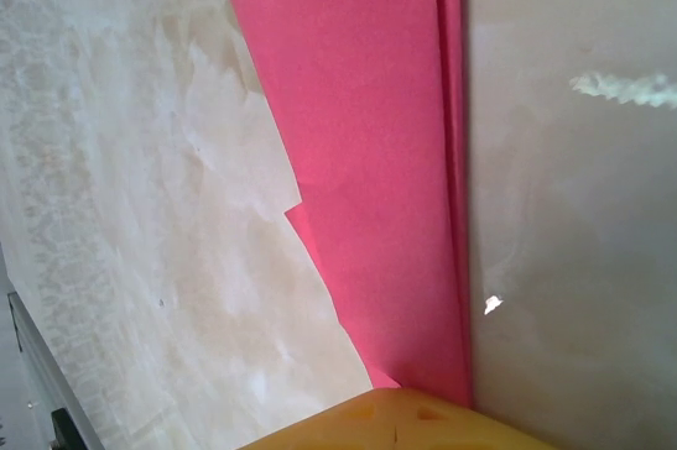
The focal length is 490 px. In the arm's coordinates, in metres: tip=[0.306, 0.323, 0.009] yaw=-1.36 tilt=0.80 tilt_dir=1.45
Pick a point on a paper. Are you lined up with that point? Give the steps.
Paper: at (348, 11)
Spot straight below the gripper: (406, 409)
Gap right in the image ≈ -0.007 m
Gap up in the image ≈ 0.072 m
Image right, in the arm's axes = (cos(yaw), sin(yaw)) = (cos(-1.36), sin(-1.36)) = (0.209, -0.978)
Image up, in the arm's axes = (-sin(yaw), cos(yaw)) = (0.978, 0.209)
Move = gap right × image right + gap up × image up = -0.007 × (0.209, -0.978) + 0.072 × (0.978, 0.209) = (0.069, 0.022) m
Target = tip + move = (0.306, 0.323) + (0.069, 0.022) = (0.375, 0.345) m
Length of the move = √(0.069² + 0.022²) = 0.072 m
Lined up (within 0.02 m)? 0.072 ≥ 0.02, so no
